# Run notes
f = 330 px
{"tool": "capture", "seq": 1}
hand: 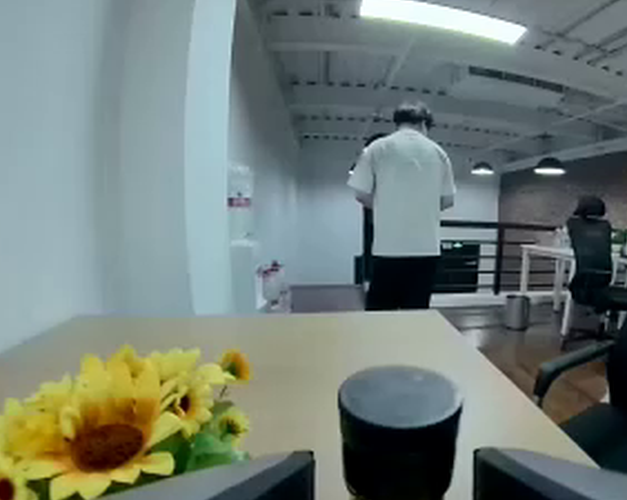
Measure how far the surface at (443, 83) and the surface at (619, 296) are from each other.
Best guess: 12.2 ft.
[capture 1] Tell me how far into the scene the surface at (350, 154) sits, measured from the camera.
Depth: 17.5 ft.
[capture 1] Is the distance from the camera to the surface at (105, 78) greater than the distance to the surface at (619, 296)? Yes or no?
No.
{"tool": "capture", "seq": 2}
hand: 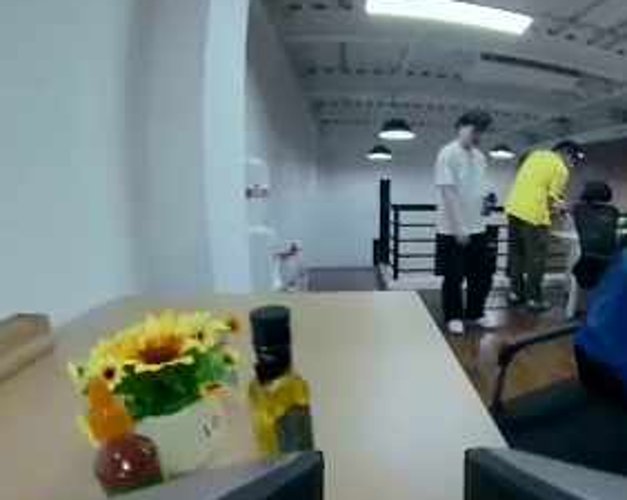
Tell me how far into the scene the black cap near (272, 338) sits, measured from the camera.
Close to 0.9 ft.
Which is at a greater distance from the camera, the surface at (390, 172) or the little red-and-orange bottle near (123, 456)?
That would be the surface at (390, 172).
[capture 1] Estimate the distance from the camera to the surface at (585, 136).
Roughly 14.0 ft from the viewpoint.
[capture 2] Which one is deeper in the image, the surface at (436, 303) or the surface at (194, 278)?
I think the surface at (436, 303).
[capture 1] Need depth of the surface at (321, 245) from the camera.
Roughly 17.8 ft.
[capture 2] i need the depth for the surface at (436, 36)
The camera is 9.9 ft from the surface at (436, 36).
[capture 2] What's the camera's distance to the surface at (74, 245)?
It's roughly 3.1 ft from the lens.
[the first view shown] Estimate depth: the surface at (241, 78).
Somewhere near 9.4 ft.
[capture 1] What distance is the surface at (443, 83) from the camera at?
That's 14.0 ft.
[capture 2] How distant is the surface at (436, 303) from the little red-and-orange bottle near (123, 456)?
10.6 ft
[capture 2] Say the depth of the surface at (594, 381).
Its depth is about 2.7 ft.
